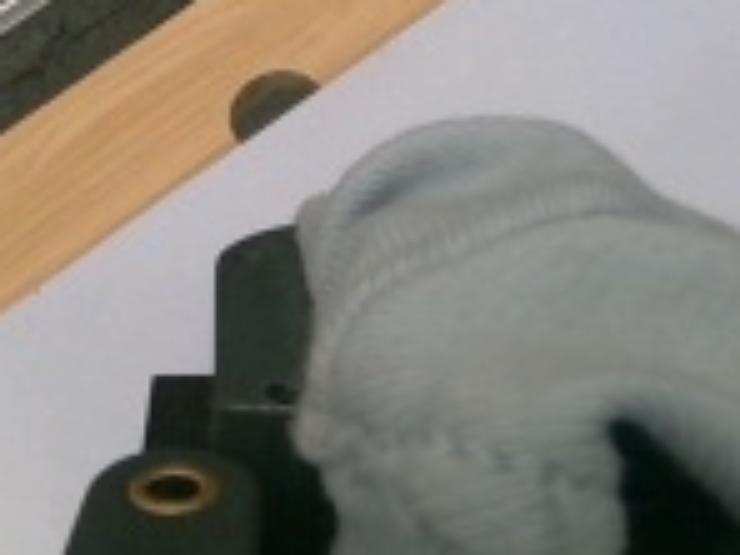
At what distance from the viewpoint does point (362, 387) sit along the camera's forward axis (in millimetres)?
73

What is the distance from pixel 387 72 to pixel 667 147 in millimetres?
130

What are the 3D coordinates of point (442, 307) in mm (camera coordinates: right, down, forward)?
(5, 2, 75)

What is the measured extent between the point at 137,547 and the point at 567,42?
18.99 inches

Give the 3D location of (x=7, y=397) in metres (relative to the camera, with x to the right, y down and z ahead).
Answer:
(-0.160, 0.053, 0.464)

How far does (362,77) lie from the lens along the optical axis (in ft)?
1.702

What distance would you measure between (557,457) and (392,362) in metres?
0.012

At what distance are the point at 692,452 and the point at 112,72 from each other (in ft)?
1.689

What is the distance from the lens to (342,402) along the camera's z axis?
7.4 cm

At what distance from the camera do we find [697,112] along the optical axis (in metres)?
0.503

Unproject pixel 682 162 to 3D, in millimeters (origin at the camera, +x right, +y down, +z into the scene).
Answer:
(134, -50, 494)

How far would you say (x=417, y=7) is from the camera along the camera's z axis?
557 mm

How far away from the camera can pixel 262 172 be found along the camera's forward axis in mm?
501

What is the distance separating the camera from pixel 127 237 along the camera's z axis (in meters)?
0.491

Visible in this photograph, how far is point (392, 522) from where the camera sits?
0.070 metres

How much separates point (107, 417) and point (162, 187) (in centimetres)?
12.4

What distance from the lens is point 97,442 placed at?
45.5cm
